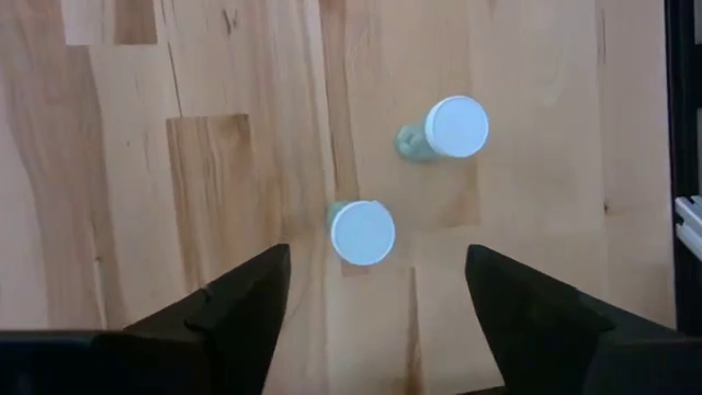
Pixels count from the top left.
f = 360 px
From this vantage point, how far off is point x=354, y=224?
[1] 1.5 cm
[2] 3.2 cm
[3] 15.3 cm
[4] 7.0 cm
[3]
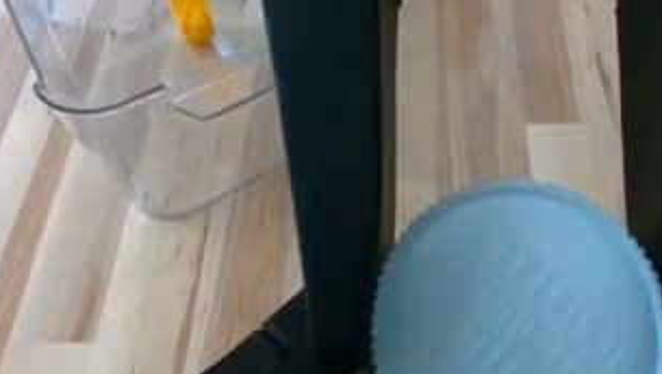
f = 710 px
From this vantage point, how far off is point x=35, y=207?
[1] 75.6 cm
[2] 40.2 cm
[2]
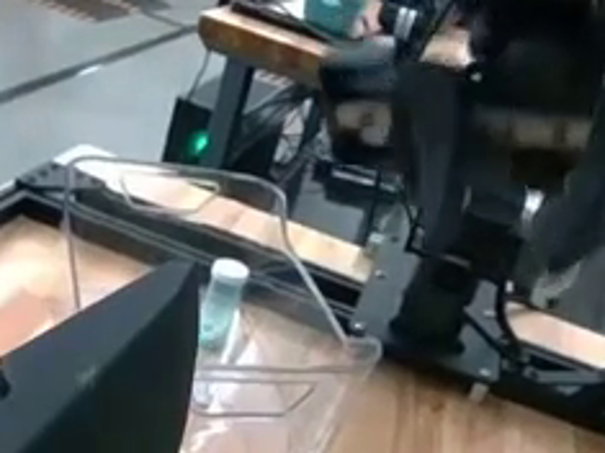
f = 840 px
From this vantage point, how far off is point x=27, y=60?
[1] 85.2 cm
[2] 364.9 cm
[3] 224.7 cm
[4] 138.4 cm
[2]
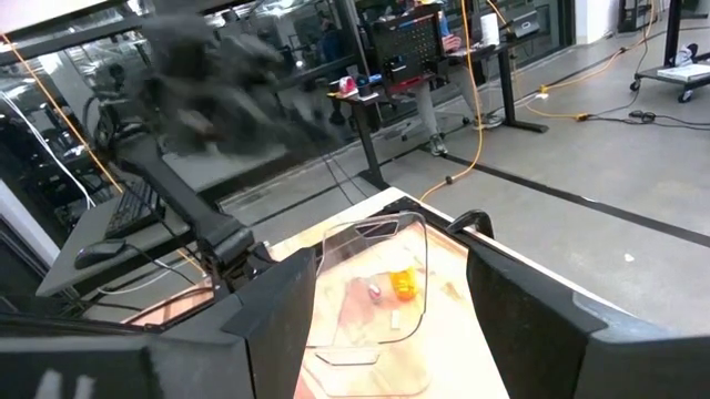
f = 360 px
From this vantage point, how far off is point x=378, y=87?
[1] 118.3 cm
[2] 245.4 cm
[2]
